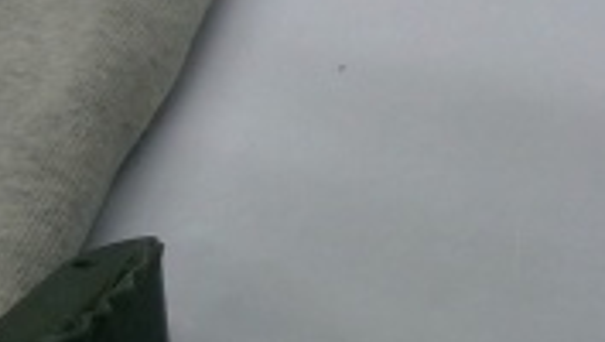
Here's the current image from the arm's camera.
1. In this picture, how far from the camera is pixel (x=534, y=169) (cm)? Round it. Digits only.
13
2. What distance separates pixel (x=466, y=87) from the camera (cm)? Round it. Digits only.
15
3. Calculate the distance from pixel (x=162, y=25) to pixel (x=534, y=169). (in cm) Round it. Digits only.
8
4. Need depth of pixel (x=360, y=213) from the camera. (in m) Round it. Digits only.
0.13
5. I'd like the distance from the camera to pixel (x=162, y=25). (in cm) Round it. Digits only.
15
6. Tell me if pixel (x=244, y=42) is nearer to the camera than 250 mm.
yep
